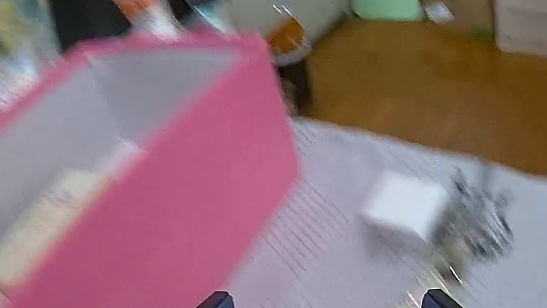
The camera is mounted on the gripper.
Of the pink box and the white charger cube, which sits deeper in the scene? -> The white charger cube
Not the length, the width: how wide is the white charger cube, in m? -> 0.045 m
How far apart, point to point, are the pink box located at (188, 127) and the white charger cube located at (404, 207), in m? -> 0.127 m
